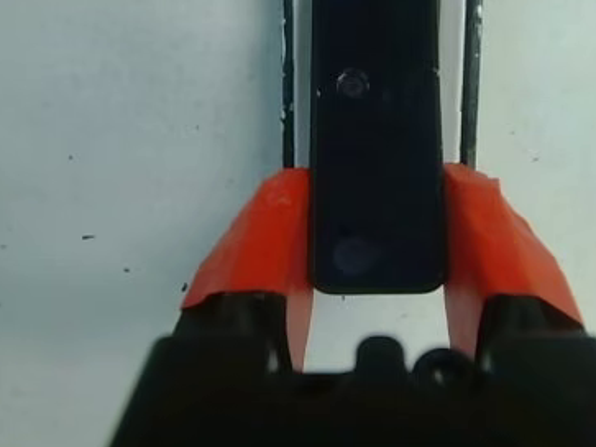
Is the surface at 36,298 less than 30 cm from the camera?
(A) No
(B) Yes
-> (B) Yes
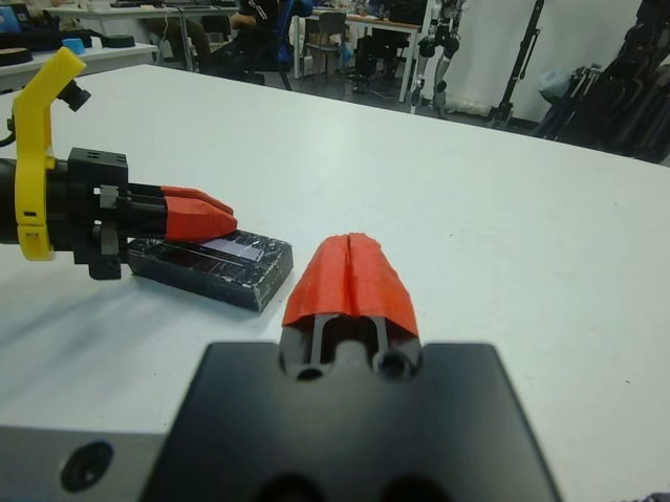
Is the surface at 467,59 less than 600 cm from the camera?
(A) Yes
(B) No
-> (A) Yes
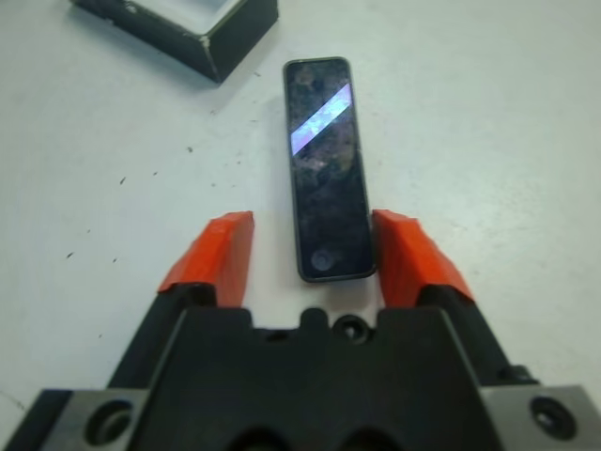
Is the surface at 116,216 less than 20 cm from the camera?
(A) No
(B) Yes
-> (B) Yes
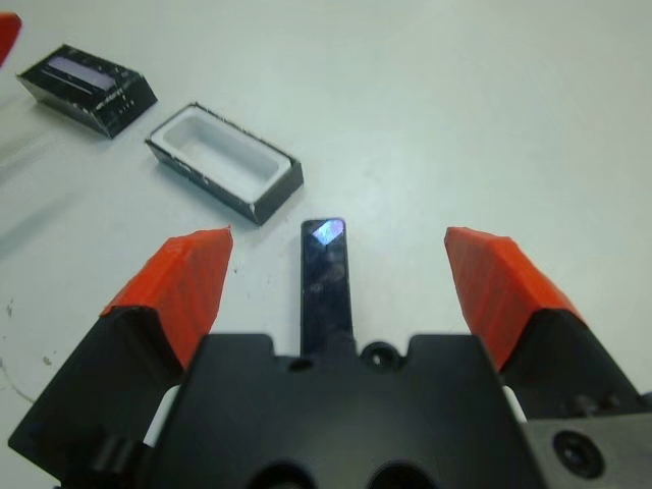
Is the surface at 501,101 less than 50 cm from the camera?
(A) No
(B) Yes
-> (B) Yes
